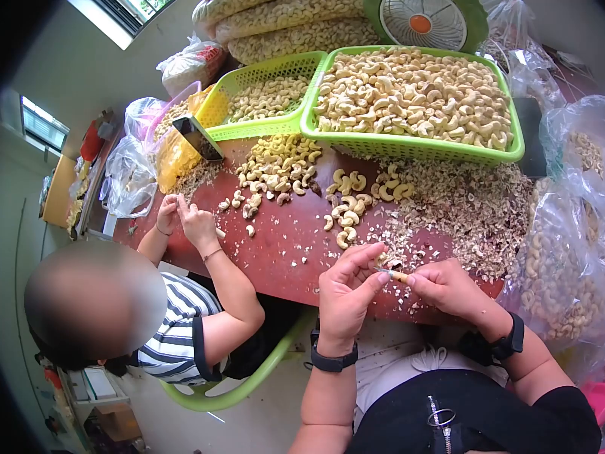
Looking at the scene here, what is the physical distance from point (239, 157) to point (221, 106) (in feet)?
0.685

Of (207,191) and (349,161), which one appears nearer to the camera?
(349,161)

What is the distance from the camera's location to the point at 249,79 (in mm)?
551

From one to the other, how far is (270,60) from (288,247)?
1.587 feet

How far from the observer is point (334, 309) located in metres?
0.238

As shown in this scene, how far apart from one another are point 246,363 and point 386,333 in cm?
35.1

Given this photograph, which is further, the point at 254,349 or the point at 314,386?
the point at 254,349

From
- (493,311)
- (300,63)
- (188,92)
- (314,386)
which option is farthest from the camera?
(188,92)

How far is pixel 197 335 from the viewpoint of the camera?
318 mm

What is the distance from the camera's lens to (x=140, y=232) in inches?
25.32

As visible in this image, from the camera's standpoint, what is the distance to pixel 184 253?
1.557 ft

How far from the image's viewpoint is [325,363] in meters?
0.252

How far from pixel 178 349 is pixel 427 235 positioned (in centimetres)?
42.3

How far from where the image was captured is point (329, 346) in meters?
0.249

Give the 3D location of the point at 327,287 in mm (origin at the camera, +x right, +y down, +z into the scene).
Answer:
(28, 68, 254)

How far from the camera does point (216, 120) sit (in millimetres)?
567

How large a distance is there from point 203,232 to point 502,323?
47.0 centimetres

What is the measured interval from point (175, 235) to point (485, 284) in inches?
24.48

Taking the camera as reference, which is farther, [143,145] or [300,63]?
[143,145]

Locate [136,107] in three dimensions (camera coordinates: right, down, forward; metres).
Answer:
(-0.736, -0.518, 0.715)

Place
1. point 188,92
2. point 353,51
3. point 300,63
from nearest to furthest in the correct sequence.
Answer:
point 353,51
point 300,63
point 188,92

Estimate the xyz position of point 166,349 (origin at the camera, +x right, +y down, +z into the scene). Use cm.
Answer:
(-22.0, 18.4, 28.0)

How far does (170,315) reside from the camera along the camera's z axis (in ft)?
1.124
